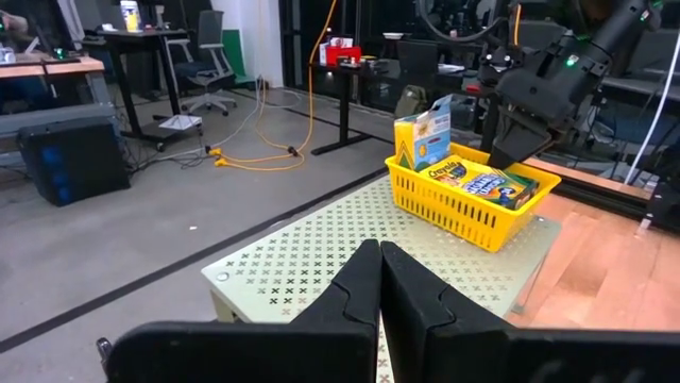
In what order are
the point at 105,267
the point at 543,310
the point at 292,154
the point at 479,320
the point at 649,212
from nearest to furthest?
the point at 479,320
the point at 543,310
the point at 649,212
the point at 105,267
the point at 292,154

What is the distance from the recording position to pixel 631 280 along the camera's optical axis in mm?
468

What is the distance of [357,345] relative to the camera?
3.5 centimetres

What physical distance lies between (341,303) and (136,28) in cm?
220.4

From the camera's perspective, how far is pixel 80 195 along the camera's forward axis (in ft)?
5.581

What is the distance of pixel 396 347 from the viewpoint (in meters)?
0.081

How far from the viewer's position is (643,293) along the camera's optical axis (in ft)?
1.474

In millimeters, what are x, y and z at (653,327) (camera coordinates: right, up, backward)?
(368, -157, -404)

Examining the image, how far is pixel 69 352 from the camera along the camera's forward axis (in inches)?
39.56

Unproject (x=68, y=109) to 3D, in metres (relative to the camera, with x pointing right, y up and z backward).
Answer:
(-1.468, 0.455, -1.820)

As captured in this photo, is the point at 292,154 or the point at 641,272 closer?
the point at 641,272

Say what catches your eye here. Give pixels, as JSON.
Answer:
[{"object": "yellow basket", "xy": [466, 202]}]

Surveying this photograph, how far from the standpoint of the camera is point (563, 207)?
2.042ft

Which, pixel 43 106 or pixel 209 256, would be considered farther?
pixel 43 106

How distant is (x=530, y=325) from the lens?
40.6cm

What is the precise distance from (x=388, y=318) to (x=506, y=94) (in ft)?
0.980

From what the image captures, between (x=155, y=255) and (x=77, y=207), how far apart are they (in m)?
0.650

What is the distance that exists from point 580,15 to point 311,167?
72.43 inches
